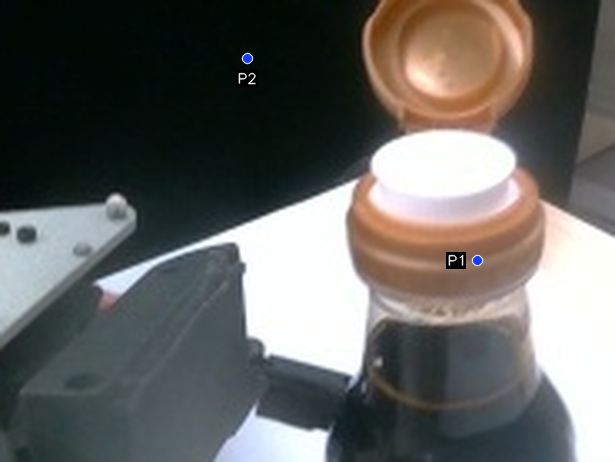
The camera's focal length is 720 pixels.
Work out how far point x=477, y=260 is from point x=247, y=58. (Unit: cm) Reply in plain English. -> Measured point to point, point x=477, y=260 and point x=247, y=58 are 131.4 cm apart.
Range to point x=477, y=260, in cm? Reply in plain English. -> The range from the camera to point x=477, y=260 is 13.1 cm.
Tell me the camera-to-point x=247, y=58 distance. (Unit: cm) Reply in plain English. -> Point x=247, y=58 is at a depth of 139.6 cm.
